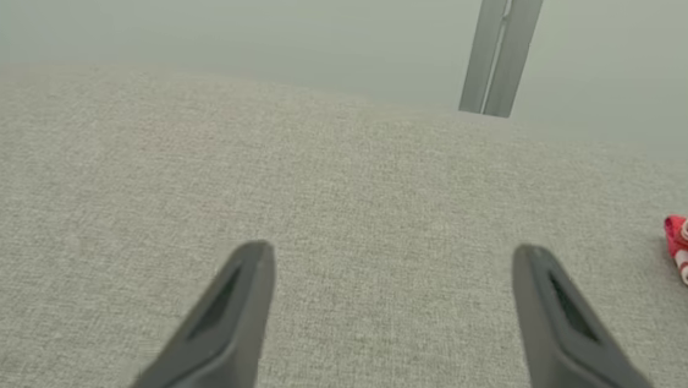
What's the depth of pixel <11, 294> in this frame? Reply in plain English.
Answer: Roughly 25.7 cm from the viewpoint.
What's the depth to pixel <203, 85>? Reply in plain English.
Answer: The camera is 48.2 cm from pixel <203, 85>.
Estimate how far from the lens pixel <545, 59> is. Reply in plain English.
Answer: Looks like 79.2 cm.
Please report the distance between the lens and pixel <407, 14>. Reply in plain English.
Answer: 77.8 cm.
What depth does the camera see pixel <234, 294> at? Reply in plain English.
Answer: Its depth is about 8.9 cm.
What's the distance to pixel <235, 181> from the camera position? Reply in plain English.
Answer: 34.5 cm from the camera.
